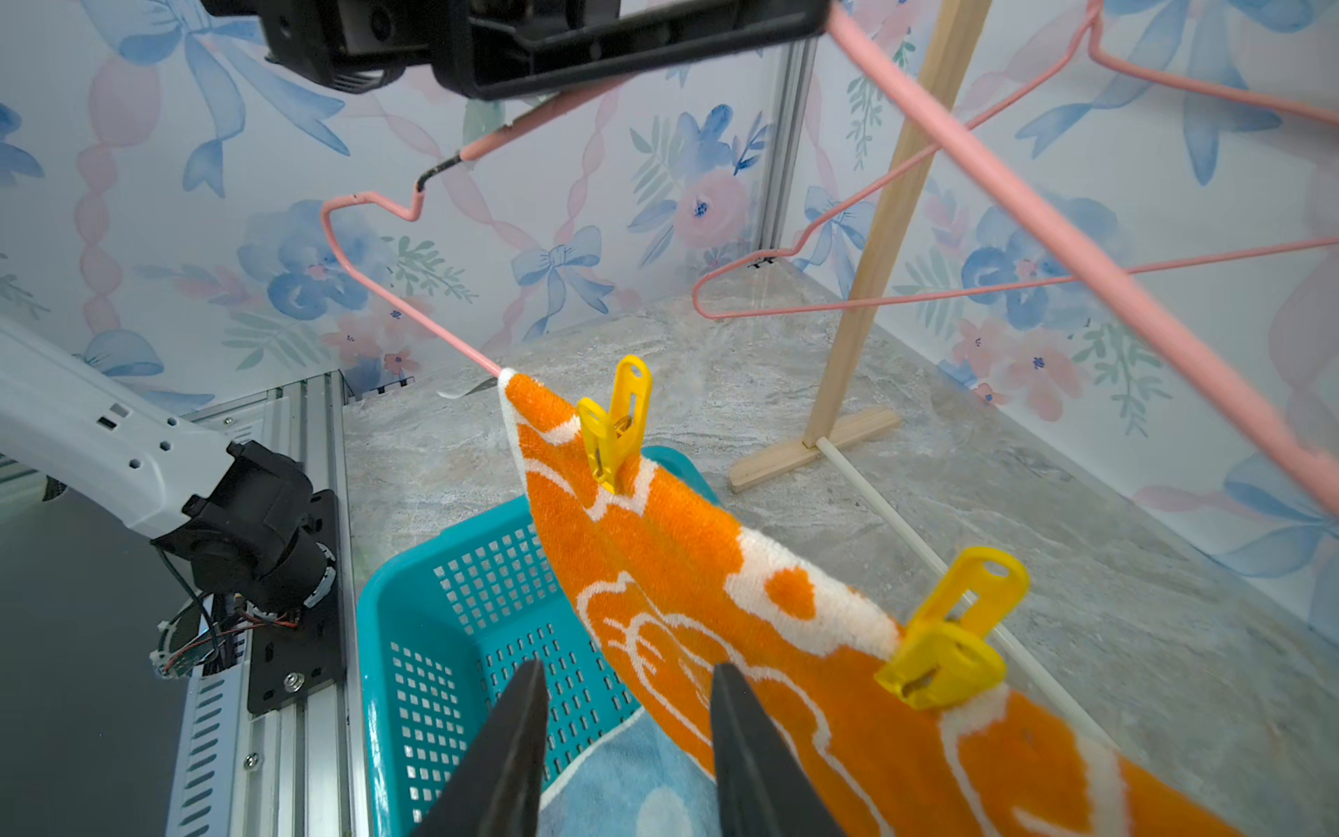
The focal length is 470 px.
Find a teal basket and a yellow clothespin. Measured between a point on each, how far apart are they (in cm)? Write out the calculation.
Teal basket: at (462, 608), depth: about 38.4 cm
Yellow clothespin: at (611, 431), depth: about 15.9 cm
Offset in the image plane: about 19.5 cm
Depth offset = 38.4 - 15.9 = 22.5 cm
Total distance = sqrt(offset in the image plane^2 + depth offset^2) = sqrt(19.5^2 + 22.5^2) = 29.8 cm
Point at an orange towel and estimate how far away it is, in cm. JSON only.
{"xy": [690, 594], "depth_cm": 17.1}
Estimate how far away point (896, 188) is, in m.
0.337
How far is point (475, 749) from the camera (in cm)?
6.7
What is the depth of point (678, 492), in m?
0.161
